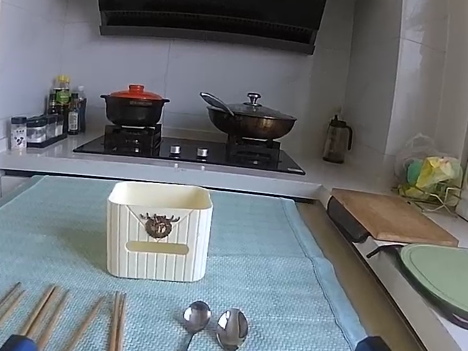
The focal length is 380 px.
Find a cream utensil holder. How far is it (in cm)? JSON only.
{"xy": [157, 224], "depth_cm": 57.3}
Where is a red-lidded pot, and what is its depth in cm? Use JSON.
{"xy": [129, 107], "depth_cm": 126.8}
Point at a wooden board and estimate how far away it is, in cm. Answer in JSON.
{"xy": [391, 219], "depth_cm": 76.2}
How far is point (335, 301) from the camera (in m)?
0.59
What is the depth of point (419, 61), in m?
1.00
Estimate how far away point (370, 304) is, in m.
0.59
